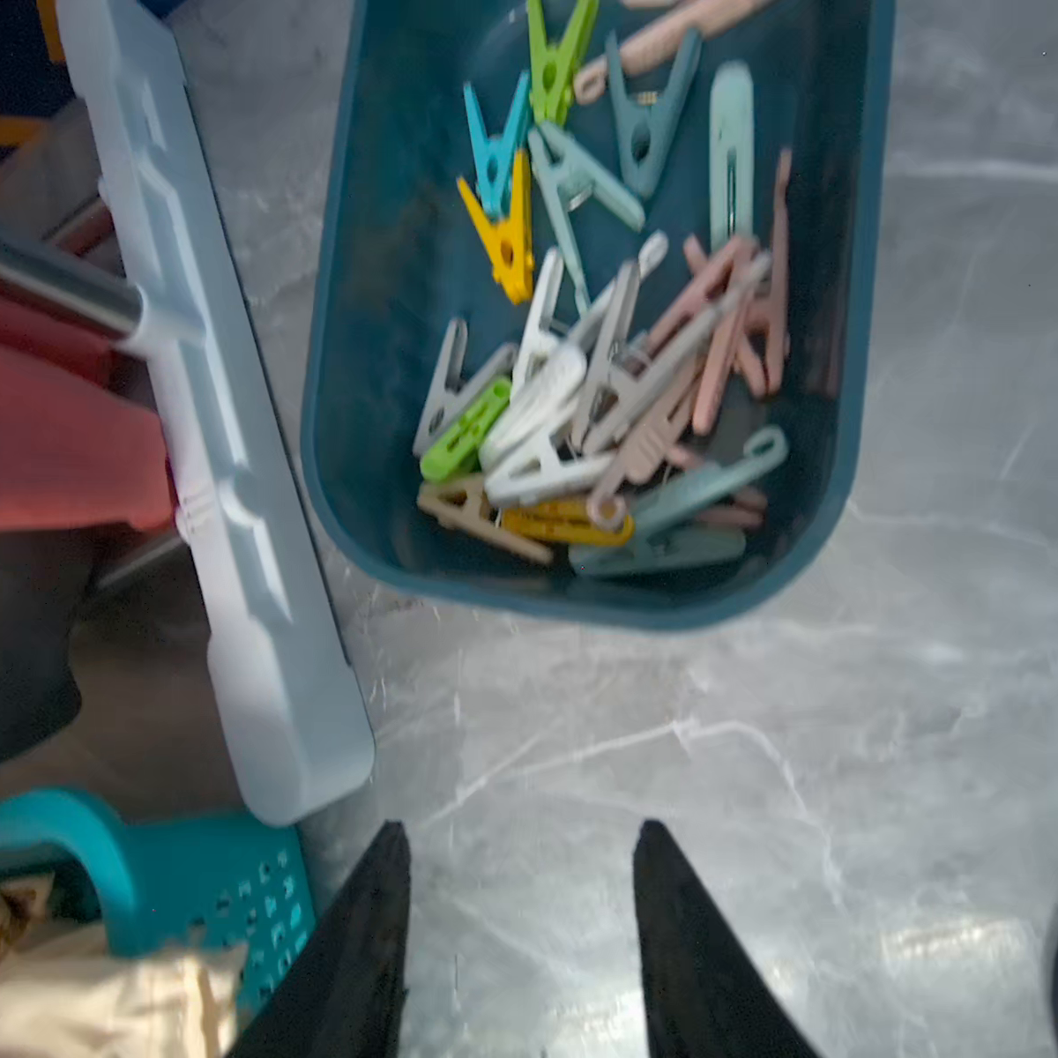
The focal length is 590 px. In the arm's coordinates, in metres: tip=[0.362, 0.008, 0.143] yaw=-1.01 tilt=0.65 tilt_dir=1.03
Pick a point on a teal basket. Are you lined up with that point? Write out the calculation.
Teal basket: at (200, 883)
Going straight down, the gripper lands at: (640, 702)
Gap right in the picture ≈ -0.132 m
Gap up in the picture ≈ -0.050 m
Picture right, in the arm's axes = (cos(yaw), sin(yaw)) = (cos(-1.01), sin(-1.01)) = (0.532, -0.847)
Picture up, in the arm's axes = (-sin(yaw), cos(yaw)) = (0.847, 0.532)
Move = gap right · picture right + gap up · picture up = -0.132 · (0.532, -0.847) + (-0.050) · (0.847, 0.532) = (-0.113, 0.085) m
Target = tip + move = (0.362, 0.008) + (-0.113, 0.085) = (0.249, 0.093) m
Distance to move = √((-0.113)² + 0.085²) = 0.141 m
Lined up (within 0.02 m)? 0.141 ≥ 0.02, so no
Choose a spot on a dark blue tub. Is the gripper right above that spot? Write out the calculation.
Dark blue tub: at (406, 273)
Going straight down, the gripper lands at: (640, 702)
Gap right in the picture ≈ -0.084 m
Gap up in the picture ≈ 0.154 m
Picture right, in the arm's axes = (cos(yaw), sin(yaw)) = (cos(-1.01), sin(-1.01)) = (0.532, -0.847)
Picture up, in the arm's axes = (-sin(yaw), cos(yaw)) = (0.847, 0.532)
Move = gap right · picture right + gap up · picture up = -0.084 · (0.532, -0.847) + 0.154 · (0.847, 0.532) = (0.086, 0.153) m
Target = tip + move = (0.362, 0.008) + (0.086, 0.153) = (0.448, 0.161) m
Distance to move = √(0.086² + 0.153²) = 0.176 m
Lined up (within 0.02 m)? 0.176 ≥ 0.02, so no
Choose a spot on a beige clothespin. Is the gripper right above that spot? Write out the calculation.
Beige clothespin: at (453, 501)
Going straight down, the gripper lands at: (640, 702)
Gap right in the picture ≈ -0.069 m
Gap up in the picture ≈ 0.071 m
Picture right, in the arm's axes = (cos(yaw), sin(yaw)) = (cos(-1.01), sin(-1.01)) = (0.532, -0.847)
Picture up, in the arm's axes = (-sin(yaw), cos(yaw)) = (0.847, 0.532)
Move = gap right · picture right + gap up · picture up = -0.069 · (0.532, -0.847) + 0.071 · (0.847, 0.532) = (0.023, 0.096) m
Target = tip + move = (0.362, 0.008) + (0.023, 0.096) = (0.385, 0.104) m
Distance to move = √(0.023² + 0.096²) = 0.099 m
Lined up (within 0.02 m)? 0.099 ≥ 0.02, so no
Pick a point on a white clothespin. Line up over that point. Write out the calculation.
White clothespin: at (453, 394)
Going straight down, the gripper lands at: (640, 702)
Gap right in the picture ≈ -0.070 m
Gap up in the picture ≈ 0.112 m
Picture right, in the arm's axes = (cos(yaw), sin(yaw)) = (cos(-1.01), sin(-1.01)) = (0.532, -0.847)
Picture up, in the arm's axes = (-sin(yaw), cos(yaw)) = (0.847, 0.532)
Move = gap right · picture right + gap up · picture up = -0.070 · (0.532, -0.847) + 0.112 · (0.847, 0.532) = (0.058, 0.119) m
Target = tip + move = (0.362, 0.008) + (0.058, 0.119) = (0.420, 0.127) m
Distance to move = √(0.058² + 0.119²) = 0.132 m
Lined up before moving (within 0.02 m)? 0.132 ≥ 0.02, so no
